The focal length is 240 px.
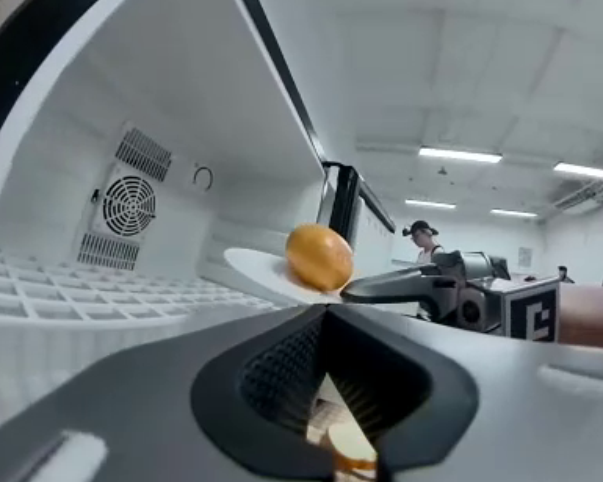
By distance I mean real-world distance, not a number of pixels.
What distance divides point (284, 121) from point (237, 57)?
0.10 m

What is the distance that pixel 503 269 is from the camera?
0.744ft

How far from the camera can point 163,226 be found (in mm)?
364

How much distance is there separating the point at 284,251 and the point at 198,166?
21.8cm

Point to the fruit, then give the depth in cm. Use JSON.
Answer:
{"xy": [318, 257], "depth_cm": 22.4}

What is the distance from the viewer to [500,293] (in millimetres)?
146

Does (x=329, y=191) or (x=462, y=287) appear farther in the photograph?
(x=329, y=191)

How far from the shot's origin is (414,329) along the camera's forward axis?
0.274 feet

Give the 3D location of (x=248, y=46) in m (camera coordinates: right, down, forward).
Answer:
(-0.053, -0.170, 0.165)

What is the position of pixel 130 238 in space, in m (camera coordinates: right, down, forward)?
(-0.247, 0.005, 0.314)

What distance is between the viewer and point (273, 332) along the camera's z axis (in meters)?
0.09

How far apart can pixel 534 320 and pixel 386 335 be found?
0.17 metres

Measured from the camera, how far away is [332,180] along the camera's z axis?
0.42 meters

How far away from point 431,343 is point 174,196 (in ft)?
1.34

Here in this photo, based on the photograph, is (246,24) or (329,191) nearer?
(246,24)

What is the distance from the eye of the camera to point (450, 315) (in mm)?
202

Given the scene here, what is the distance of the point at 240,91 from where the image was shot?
0.23 m
